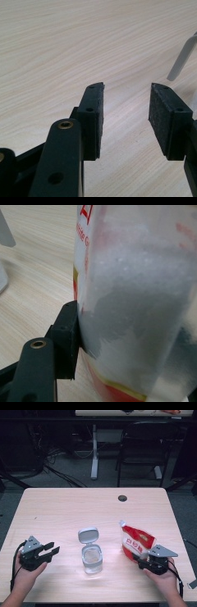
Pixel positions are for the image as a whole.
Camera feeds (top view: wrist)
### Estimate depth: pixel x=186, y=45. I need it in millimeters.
174 mm

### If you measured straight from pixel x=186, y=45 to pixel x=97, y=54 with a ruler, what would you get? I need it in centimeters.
14.4 cm

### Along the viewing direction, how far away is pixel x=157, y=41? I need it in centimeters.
31.0 cm

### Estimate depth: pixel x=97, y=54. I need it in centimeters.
28.4 cm

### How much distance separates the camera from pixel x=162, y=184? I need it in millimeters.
161 mm

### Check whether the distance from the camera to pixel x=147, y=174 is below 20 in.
yes

